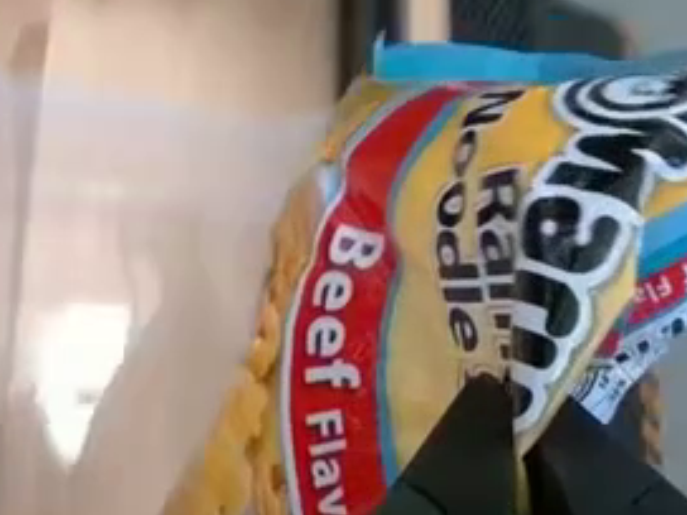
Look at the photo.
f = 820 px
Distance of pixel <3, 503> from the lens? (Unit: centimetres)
23.1 cm

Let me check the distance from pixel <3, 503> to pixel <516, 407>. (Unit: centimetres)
18.8 cm

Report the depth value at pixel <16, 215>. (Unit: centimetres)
25.1 cm

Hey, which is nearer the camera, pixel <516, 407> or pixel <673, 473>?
Pixel <516, 407>

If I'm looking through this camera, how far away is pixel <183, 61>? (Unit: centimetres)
28.2 cm

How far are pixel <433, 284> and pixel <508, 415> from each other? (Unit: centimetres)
2.6 cm

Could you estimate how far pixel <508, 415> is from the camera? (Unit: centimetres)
9.0 cm

